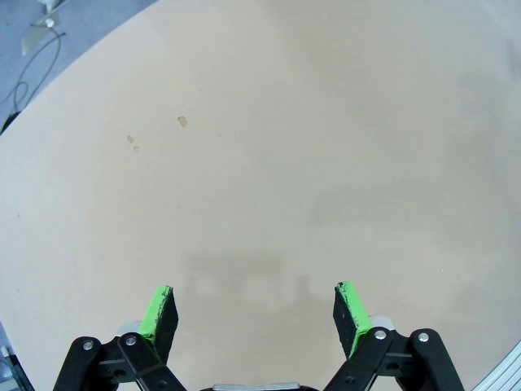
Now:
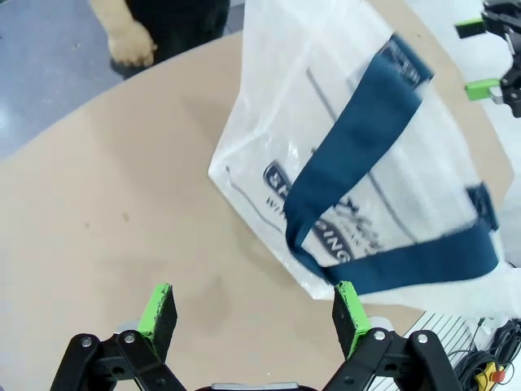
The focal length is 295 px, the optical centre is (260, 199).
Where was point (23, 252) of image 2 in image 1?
[51, 185]
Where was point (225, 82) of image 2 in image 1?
out of view
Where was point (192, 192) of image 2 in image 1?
[274, 82]
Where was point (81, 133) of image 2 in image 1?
[131, 41]
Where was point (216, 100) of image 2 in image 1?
out of view
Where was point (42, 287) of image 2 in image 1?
[69, 226]
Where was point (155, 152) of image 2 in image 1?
[223, 43]
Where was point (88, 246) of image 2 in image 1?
[129, 165]
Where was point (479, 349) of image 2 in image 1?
out of view
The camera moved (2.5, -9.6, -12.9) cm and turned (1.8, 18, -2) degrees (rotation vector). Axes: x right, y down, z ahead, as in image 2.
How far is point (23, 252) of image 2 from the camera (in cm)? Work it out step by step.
Match in image 1: (51, 185)
Lens distortion: too large to triangulate
Depth ≈ 32.3 cm
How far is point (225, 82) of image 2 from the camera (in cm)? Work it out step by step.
Match in image 1: out of view, so can't triangulate
Depth ≈ 43.2 cm
